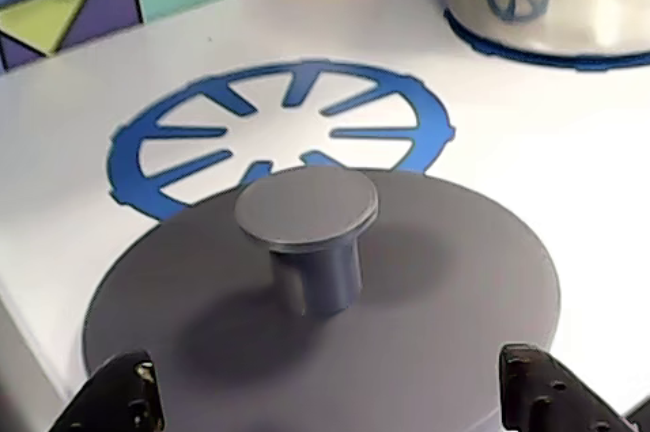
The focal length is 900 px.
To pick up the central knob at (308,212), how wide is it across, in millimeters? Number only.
22
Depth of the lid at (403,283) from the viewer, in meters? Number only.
0.18
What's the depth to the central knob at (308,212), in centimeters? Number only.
16
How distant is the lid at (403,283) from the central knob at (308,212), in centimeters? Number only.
3
